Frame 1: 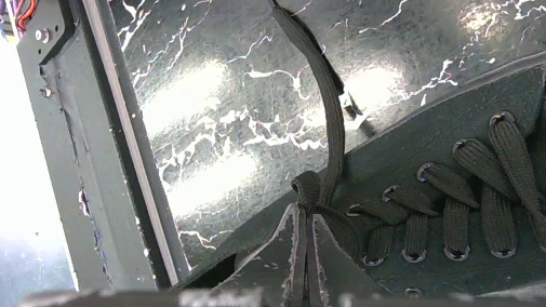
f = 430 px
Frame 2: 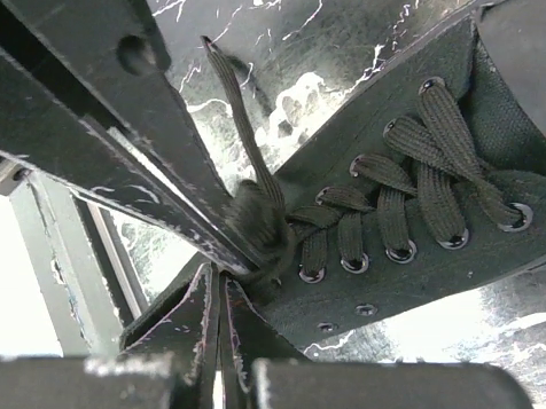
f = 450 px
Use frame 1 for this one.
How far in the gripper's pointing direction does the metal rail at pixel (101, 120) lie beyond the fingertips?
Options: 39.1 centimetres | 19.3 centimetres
19.3 centimetres
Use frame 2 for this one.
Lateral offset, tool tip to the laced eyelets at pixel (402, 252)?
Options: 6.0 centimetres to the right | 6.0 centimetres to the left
6.0 centimetres to the right
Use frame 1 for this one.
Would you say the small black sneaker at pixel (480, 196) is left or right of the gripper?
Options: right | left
right
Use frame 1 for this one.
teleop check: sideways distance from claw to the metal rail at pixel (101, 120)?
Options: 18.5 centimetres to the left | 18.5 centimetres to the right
18.5 centimetres to the left
